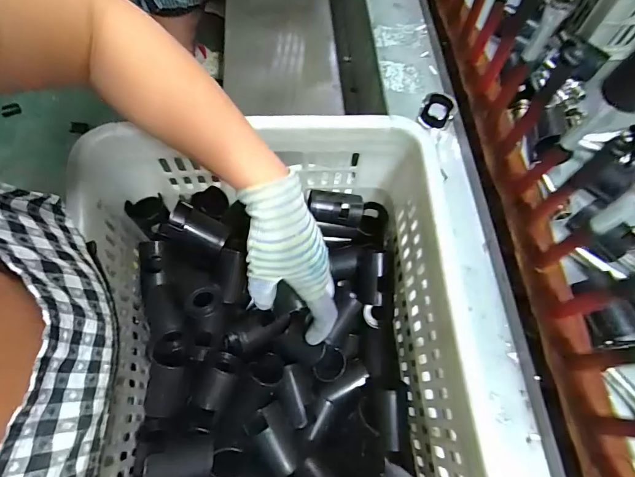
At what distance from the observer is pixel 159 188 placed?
448 millimetres

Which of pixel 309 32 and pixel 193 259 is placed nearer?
pixel 193 259

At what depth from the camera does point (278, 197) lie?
318 mm

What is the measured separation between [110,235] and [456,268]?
0.381m

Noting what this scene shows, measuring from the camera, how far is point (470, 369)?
0.391m

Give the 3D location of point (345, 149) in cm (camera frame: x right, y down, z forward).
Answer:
(3.0, -9.7, 40.9)

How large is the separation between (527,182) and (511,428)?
0.262m

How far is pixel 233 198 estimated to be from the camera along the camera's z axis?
478 mm

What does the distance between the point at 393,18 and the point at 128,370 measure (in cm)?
62.4

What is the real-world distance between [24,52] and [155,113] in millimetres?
90

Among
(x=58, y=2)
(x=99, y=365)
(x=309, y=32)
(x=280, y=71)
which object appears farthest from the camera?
(x=280, y=71)

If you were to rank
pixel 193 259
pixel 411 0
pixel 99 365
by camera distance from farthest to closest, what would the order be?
pixel 411 0
pixel 193 259
pixel 99 365

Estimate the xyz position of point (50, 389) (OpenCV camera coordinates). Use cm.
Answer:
(-13.1, 7.4, 18.4)

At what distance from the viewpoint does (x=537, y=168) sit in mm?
416

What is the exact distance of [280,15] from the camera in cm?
91.9

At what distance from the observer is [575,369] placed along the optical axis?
0.359 m

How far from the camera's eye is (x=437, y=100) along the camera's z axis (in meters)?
0.466

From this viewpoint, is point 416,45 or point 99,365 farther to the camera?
point 416,45

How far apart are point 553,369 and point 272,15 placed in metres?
0.935

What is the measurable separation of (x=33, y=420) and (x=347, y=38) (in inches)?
36.54

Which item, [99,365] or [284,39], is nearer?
[99,365]

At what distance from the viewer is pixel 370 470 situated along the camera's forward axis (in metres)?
0.415

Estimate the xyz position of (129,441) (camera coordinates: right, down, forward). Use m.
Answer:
(-0.191, 0.207, 0.382)
